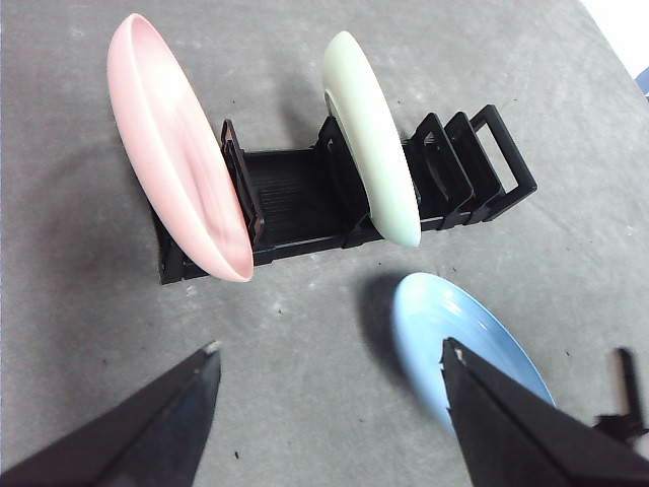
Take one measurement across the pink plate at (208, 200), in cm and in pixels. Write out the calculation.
Real size ≈ 16.7 cm
Edges: (119, 28), (230, 280)
Size in the image = √((230 − 119)² + (280 − 28)²) = 275 px
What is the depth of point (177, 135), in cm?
36.9
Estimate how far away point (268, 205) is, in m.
0.465
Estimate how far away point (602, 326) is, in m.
0.579
